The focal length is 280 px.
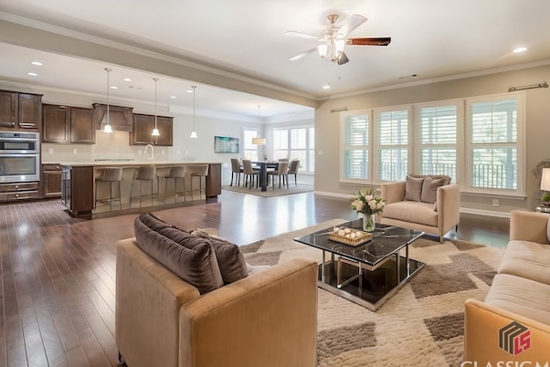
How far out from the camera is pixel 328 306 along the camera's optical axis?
219 cm

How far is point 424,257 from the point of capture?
3.15 meters

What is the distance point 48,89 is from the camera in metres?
7.18

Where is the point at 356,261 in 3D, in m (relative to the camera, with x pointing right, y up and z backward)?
(0.65, -0.62, -2.24)

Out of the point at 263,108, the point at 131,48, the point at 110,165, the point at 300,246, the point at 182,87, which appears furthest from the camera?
the point at 263,108

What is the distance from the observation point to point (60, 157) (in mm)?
7479

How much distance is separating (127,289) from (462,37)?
492 centimetres

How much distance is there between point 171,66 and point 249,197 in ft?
12.4

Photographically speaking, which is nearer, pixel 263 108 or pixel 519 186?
pixel 519 186

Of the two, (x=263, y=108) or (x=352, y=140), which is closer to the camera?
(x=352, y=140)

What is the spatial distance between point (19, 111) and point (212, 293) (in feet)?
26.5

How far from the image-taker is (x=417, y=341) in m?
1.76

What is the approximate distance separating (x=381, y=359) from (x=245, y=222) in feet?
11.5

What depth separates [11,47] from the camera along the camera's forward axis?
4.45 metres

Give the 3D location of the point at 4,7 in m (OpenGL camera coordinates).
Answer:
(-3.13, 2.03, -3.35)

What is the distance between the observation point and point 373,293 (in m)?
2.31

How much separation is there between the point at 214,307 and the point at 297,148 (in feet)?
34.6

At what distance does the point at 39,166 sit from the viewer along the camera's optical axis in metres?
6.93

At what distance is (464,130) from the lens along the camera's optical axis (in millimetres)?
5548

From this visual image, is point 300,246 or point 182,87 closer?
point 300,246

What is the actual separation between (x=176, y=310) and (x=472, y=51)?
548 centimetres

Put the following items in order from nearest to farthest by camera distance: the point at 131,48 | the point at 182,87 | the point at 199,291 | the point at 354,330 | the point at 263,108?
1. the point at 199,291
2. the point at 354,330
3. the point at 131,48
4. the point at 182,87
5. the point at 263,108

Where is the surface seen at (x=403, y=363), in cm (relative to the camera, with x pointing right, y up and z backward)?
(73, -102, -159)
